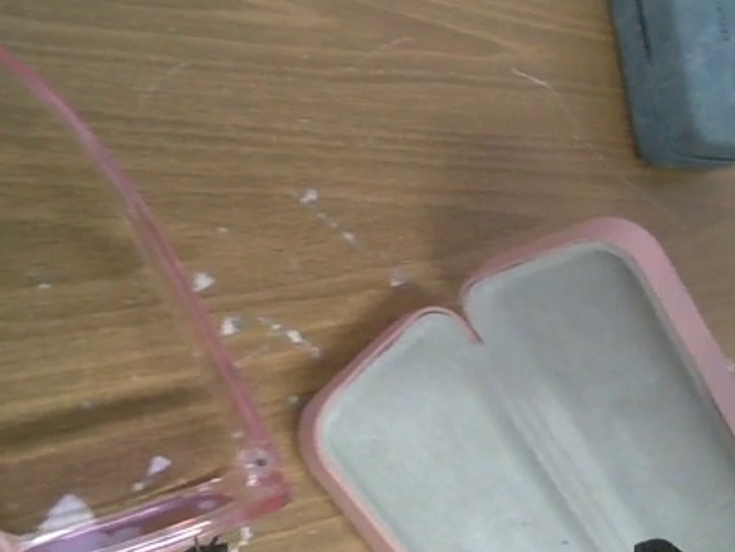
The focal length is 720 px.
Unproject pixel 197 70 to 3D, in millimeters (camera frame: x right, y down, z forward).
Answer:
(-50, -61, 223)

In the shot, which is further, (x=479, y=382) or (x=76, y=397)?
(x=479, y=382)

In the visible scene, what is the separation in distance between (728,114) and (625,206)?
0.059 meters

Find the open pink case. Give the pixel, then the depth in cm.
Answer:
(576,435), 25.4 cm

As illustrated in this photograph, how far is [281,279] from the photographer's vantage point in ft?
0.728

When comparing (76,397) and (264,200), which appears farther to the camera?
(264,200)

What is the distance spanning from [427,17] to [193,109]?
0.338ft

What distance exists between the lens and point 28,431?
180 millimetres

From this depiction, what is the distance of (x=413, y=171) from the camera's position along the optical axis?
0.256m

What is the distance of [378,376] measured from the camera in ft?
0.751

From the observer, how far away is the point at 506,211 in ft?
0.901

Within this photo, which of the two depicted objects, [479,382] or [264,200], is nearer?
[264,200]

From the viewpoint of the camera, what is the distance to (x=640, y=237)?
0.188 metres

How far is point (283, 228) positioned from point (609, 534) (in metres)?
0.169

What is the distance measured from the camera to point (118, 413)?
19.1cm

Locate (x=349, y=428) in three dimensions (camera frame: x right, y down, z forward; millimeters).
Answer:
(-6, 47, 221)

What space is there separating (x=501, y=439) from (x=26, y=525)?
0.150 metres

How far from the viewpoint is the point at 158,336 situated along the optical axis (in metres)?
0.200
